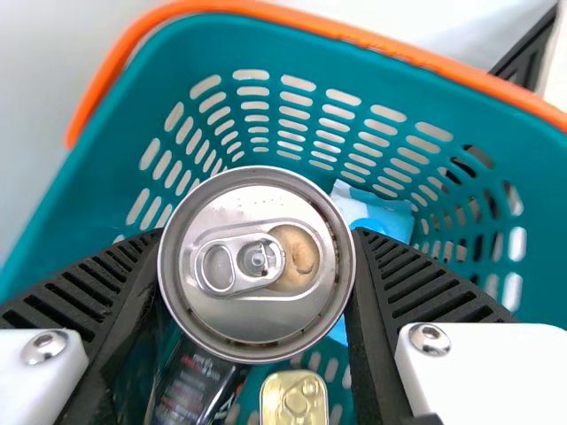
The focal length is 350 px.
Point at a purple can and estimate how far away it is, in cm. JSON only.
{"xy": [213, 208], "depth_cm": 10.7}
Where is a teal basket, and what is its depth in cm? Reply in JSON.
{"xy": [354, 65], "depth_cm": 21.6}
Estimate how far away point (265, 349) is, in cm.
9.7
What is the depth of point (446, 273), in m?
0.091
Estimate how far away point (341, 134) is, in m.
0.288
